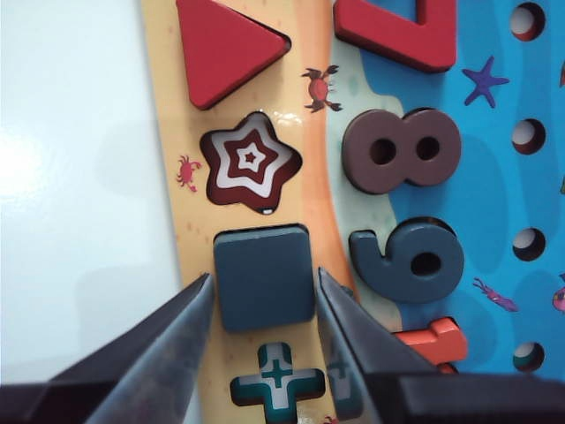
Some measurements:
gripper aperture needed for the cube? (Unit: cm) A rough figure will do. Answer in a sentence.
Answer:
The true width of the cube is 3 cm.
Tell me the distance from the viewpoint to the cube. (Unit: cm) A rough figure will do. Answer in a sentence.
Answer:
The cube is at a depth of 13 cm.
